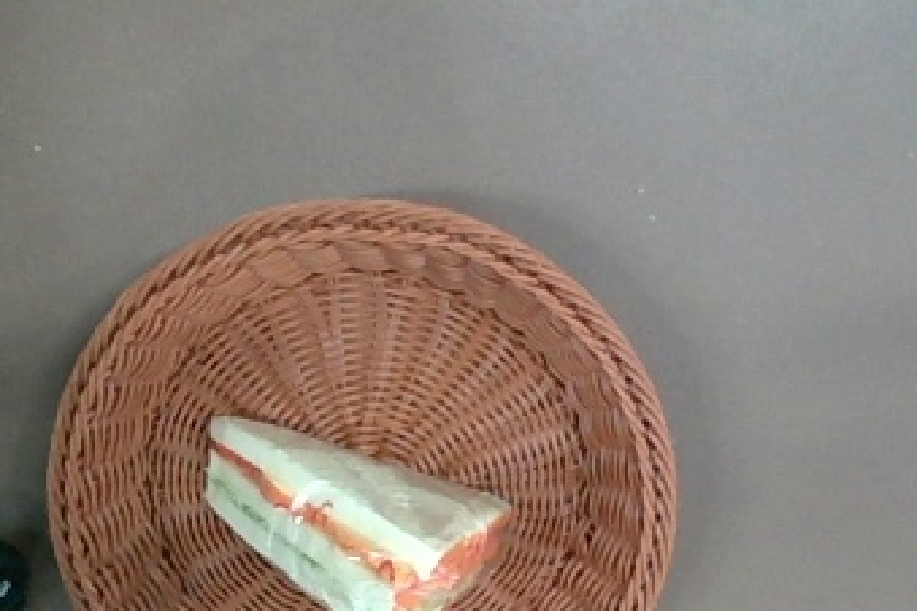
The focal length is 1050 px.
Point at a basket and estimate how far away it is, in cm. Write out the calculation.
Pixel: (566, 344)
Edges: (47, 493), (674, 493)
Size in pixels = 674 - 47 = 627 px
Real size ≈ 29.3 cm
Depth = focal length · real size / size in pixels = 1050 · 29.3 / 627 = 49.1 cm
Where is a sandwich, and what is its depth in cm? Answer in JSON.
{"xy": [353, 523], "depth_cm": 44.6}
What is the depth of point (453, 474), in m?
0.53
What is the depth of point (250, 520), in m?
0.49
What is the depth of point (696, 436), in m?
0.54
